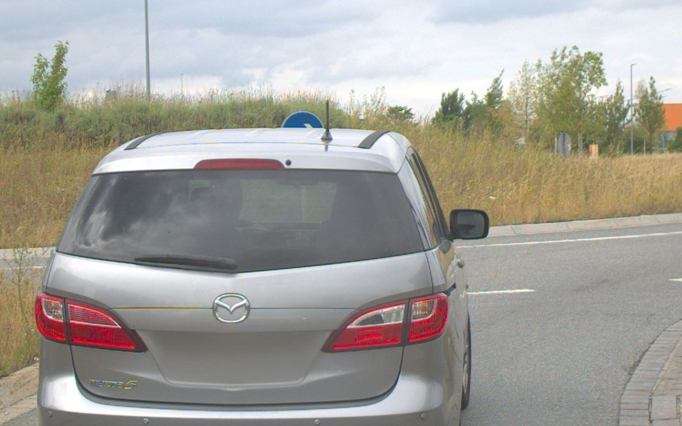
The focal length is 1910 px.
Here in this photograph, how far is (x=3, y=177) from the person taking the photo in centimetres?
2726

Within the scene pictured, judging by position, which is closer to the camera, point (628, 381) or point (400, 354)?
point (400, 354)

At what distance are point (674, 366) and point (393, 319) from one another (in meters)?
5.95

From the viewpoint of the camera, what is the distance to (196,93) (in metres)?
36.1

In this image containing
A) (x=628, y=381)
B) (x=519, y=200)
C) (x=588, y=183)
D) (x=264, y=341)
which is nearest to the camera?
(x=264, y=341)

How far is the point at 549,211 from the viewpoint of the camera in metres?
26.0

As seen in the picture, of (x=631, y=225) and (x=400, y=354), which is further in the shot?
(x=631, y=225)

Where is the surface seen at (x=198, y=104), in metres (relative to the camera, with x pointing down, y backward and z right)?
(-1.77, -31.21, -2.34)

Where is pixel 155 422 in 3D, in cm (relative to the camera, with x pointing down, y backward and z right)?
(79, -725, -71)

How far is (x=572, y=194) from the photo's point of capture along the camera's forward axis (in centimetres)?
2682

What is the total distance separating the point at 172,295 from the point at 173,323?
0.10 meters

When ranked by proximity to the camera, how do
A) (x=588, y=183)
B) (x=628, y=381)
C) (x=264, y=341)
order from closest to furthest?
1. (x=264, y=341)
2. (x=628, y=381)
3. (x=588, y=183)

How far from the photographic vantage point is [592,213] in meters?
26.4

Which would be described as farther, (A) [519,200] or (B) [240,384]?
(A) [519,200]

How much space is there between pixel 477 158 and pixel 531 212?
4.87 meters

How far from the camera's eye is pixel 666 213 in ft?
89.8

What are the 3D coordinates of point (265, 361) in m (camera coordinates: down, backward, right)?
(0.55, -7.15, -0.28)

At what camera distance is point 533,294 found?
17.2m

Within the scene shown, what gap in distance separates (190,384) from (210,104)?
2467 cm

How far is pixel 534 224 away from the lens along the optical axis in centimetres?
2535

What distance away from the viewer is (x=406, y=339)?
23.6 ft

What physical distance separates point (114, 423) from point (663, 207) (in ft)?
69.8

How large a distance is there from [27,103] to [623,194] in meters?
9.78
